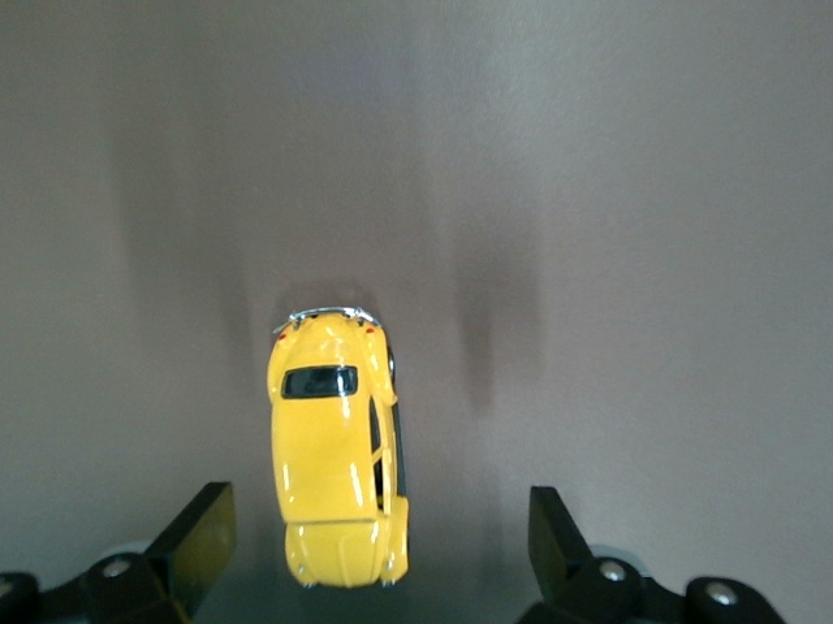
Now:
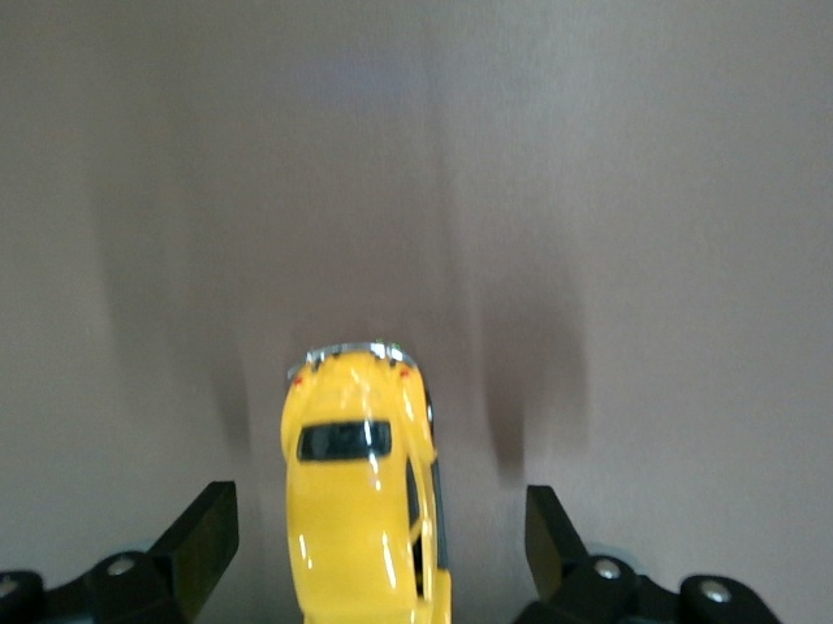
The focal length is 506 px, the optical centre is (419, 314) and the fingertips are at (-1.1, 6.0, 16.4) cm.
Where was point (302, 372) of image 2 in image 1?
[286, 330]
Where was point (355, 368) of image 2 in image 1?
[330, 326]
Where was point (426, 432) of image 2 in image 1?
[387, 378]
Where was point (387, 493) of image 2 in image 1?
[353, 424]
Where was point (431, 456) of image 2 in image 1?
[391, 399]
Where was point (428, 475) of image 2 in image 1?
[389, 412]
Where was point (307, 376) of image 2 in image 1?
[290, 333]
